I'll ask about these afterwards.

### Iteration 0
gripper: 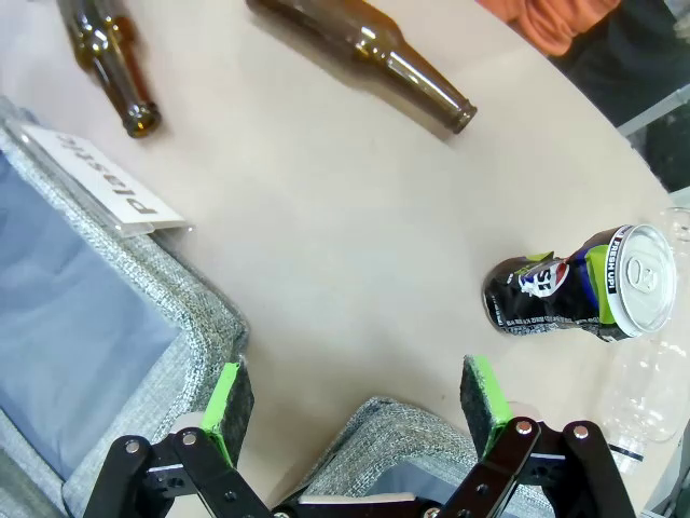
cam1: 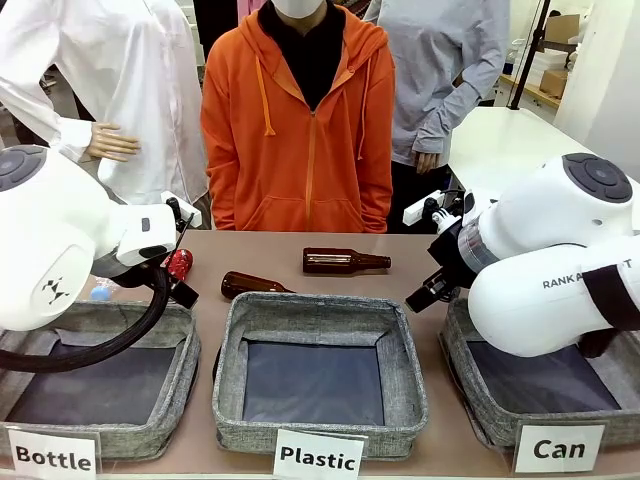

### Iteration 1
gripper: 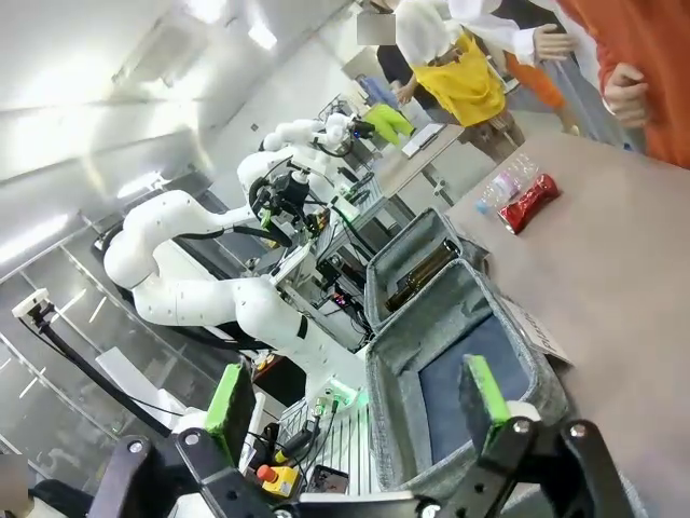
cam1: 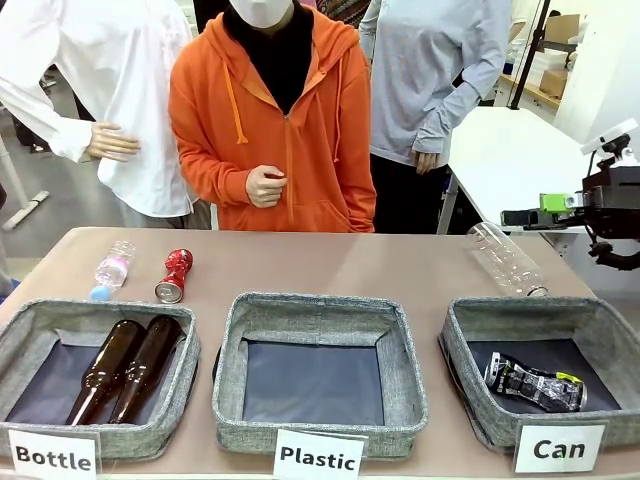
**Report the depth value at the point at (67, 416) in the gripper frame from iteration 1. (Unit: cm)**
237.4 cm from the camera.

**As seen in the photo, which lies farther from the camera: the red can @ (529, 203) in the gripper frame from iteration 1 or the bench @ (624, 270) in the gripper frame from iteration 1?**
The red can is further.

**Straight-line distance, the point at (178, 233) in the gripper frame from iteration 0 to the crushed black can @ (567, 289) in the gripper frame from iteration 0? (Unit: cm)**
Somewhere around 24.5 cm.

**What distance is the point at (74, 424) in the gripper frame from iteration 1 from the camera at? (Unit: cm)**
The point at (74, 424) in the gripper frame from iteration 1 sits about 239.0 cm away.

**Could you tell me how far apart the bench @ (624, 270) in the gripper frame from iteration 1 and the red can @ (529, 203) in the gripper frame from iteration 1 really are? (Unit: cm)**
Best guess: 26.8 cm.

